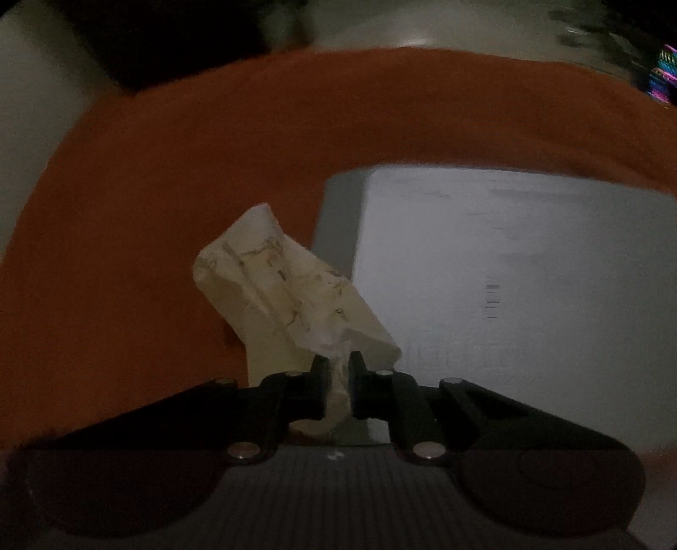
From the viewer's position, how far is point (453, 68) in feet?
1.019

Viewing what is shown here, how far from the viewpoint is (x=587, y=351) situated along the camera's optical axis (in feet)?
0.585

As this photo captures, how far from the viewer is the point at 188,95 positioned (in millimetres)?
433

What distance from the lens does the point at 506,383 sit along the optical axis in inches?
7.69

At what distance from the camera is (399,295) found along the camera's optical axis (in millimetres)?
237

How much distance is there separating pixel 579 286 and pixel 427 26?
1473 mm

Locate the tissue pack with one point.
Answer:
[292,296]

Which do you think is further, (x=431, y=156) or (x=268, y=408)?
(x=431, y=156)

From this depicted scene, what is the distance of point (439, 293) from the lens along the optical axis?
0.229 meters

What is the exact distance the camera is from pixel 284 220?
11.68 inches

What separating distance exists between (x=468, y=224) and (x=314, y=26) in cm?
170.1

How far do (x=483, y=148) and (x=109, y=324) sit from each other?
18.54 inches

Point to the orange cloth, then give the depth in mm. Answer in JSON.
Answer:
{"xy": [169, 190], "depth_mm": 358}

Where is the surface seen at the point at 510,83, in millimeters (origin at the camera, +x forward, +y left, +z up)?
(284, -207, 247)

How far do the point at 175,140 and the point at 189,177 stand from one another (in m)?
0.105

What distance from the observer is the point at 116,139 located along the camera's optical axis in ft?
1.518

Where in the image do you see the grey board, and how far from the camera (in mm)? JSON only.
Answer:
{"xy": [528, 275], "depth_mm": 212}

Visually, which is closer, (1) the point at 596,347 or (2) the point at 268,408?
(2) the point at 268,408

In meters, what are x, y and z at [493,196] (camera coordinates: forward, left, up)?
(0.241, -0.131, 0.079)

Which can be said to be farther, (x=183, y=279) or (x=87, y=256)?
(x=87, y=256)
